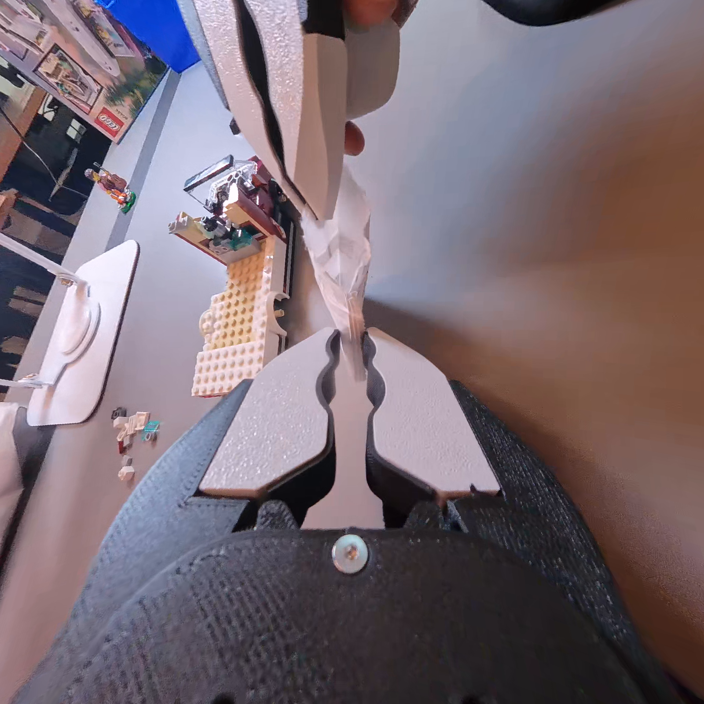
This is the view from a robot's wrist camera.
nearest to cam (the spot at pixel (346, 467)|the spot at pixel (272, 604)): The spot at pixel (272, 604)
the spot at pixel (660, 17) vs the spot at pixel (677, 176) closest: The spot at pixel (677, 176)
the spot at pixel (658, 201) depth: 13.1 cm
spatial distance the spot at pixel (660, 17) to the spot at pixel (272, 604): 28.8 cm
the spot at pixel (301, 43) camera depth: 8.6 cm
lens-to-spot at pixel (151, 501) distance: 6.1 cm
